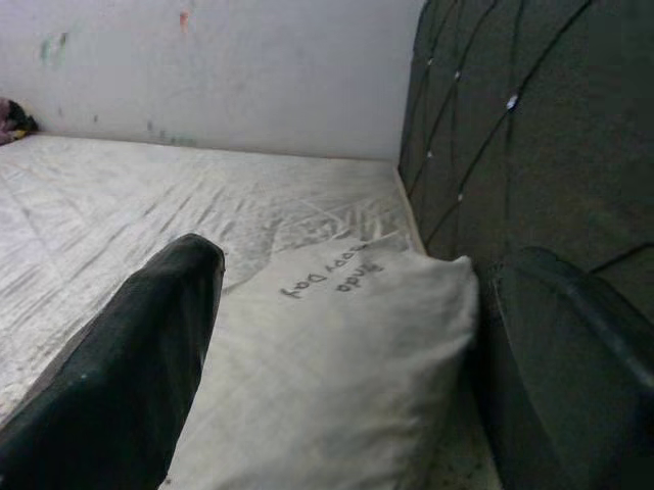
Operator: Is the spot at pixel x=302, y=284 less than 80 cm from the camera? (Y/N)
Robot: Y
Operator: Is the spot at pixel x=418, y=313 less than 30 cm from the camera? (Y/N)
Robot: N
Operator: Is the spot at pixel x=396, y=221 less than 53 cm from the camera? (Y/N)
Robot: N
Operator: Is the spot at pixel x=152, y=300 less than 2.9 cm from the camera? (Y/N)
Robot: N
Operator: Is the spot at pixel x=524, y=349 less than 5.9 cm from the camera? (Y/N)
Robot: N
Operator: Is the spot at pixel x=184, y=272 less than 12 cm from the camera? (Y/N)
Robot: Y
